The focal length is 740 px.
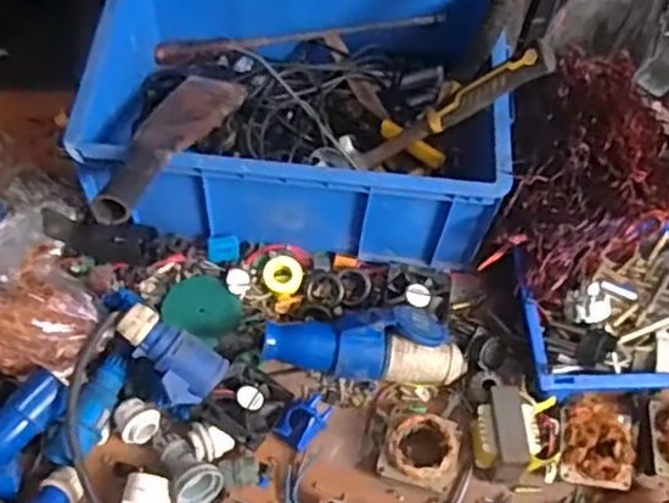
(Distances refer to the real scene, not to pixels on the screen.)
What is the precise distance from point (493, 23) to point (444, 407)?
445mm

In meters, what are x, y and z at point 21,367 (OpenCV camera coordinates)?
(-0.327, 0.122, 0.765)

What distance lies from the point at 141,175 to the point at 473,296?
1.441 feet

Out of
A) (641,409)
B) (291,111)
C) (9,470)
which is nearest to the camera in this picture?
(9,470)

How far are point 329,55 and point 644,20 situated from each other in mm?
803

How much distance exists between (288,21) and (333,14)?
2.53 inches

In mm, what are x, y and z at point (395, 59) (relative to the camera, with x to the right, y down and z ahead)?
(83, -258, 1027)

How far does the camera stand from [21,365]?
76.4 centimetres

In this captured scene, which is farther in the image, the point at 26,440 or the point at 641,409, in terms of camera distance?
the point at 641,409

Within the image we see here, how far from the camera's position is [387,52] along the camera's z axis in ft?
3.344

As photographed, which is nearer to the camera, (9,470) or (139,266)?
(9,470)

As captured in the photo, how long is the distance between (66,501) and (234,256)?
0.338m

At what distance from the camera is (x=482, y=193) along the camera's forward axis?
0.809 metres

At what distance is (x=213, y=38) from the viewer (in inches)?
42.96

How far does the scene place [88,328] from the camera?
0.766 meters

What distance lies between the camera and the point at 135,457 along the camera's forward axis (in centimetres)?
80.9

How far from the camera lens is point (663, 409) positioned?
0.834 meters

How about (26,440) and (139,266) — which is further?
(139,266)

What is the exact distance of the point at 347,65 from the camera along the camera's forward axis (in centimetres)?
101.9

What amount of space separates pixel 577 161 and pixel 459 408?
0.309 m

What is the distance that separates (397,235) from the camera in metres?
0.898

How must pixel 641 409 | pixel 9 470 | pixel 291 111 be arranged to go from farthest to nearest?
1. pixel 291 111
2. pixel 641 409
3. pixel 9 470

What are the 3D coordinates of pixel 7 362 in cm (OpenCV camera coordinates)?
(-34.1, 11.6, 76.4)
